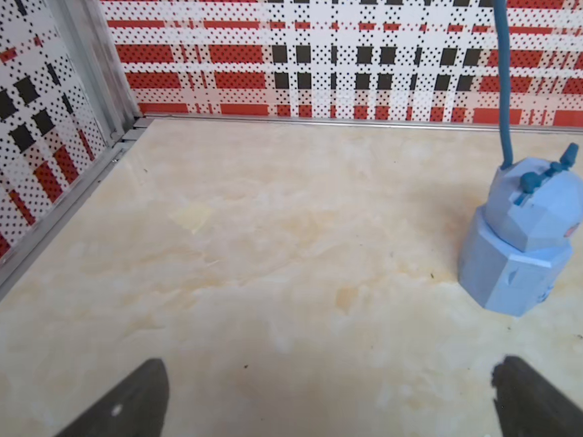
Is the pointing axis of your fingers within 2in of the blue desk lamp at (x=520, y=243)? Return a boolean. False
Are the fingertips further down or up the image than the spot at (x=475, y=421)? Up
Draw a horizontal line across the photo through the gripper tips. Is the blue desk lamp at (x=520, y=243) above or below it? Above
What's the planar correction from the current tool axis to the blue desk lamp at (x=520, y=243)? Right 4.5in; down 1.3in
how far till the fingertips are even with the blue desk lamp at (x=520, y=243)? 4.2in
